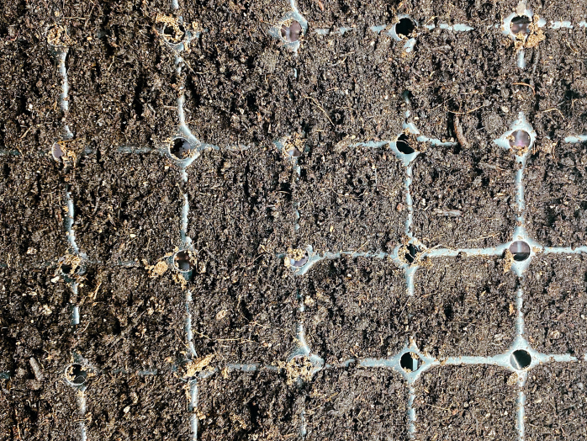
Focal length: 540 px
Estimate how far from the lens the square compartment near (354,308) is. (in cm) ~19.2 cm
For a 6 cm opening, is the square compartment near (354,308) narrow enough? yes
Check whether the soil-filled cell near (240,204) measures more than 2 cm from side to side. yes
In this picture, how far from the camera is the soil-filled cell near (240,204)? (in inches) ~7.5 in
